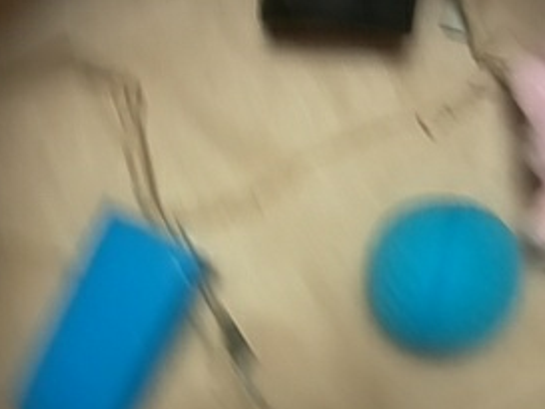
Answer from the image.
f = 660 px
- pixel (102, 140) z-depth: 0.20 m.
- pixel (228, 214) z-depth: 0.20 m.
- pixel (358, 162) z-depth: 0.20 m.
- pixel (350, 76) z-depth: 0.20 m.
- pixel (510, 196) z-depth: 0.20 m.
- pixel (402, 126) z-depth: 0.20 m.
